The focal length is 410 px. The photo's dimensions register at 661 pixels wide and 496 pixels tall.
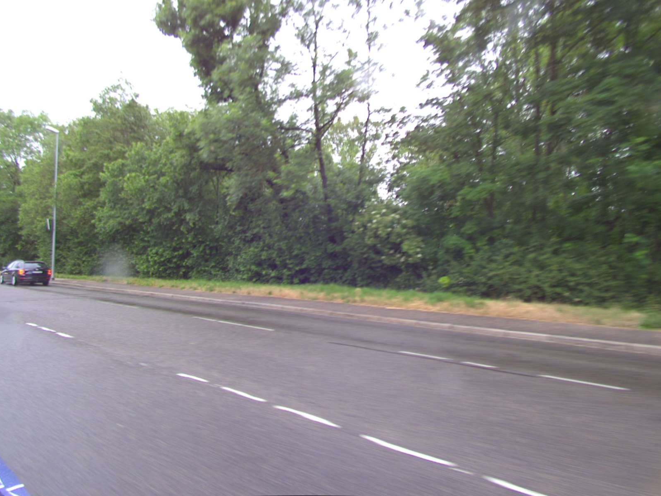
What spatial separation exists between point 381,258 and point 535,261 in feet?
17.1

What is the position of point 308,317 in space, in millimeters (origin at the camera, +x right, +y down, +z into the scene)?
(-650, 1939, 11833)

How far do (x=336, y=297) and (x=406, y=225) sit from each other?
11.7 ft

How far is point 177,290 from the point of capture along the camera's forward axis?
2021cm

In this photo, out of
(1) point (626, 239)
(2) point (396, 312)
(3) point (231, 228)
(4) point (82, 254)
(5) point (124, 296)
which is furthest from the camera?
(4) point (82, 254)

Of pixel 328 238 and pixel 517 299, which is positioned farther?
pixel 328 238

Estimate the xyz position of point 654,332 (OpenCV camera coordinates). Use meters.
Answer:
(6.80, 1.72, 9.07)

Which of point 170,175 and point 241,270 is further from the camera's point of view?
point 170,175

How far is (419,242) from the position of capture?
15.1 metres

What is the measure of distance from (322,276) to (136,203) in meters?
13.4

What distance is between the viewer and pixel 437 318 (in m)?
10.9

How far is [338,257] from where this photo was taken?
19361 millimetres

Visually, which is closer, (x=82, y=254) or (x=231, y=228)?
(x=231, y=228)

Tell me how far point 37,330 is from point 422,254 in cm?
1156

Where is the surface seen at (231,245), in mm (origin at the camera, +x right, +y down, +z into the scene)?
(-5312, -118, 21698)

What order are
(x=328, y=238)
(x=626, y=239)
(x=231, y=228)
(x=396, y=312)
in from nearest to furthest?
(x=396, y=312), (x=626, y=239), (x=328, y=238), (x=231, y=228)

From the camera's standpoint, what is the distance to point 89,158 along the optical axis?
94.9 ft

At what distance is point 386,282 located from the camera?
16569mm

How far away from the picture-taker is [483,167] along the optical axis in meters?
14.4

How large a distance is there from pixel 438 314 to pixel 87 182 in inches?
1080

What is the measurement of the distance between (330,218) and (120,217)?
47.4ft

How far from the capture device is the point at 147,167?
2391 centimetres

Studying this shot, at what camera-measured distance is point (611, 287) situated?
1203 centimetres
